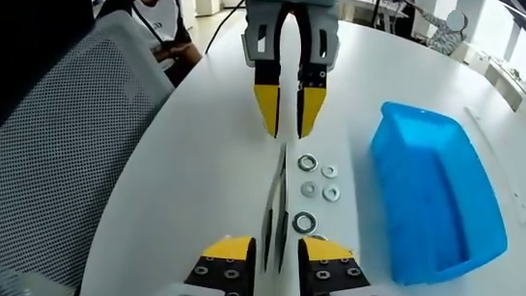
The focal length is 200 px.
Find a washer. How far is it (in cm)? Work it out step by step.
Pixel: (302, 217)
Opposite edges: (292, 222), (317, 222)
Apparent span = 317 - 292 = 25 px
True span: about 1.9 cm
Distance from the camera = focal length * true span / apparent span = 200 * 1.9 / 25 = 15.2 cm
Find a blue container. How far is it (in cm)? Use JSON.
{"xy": [427, 152], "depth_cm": 20.6}
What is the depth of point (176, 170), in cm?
17.7
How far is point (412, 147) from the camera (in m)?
0.208
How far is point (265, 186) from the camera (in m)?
0.173
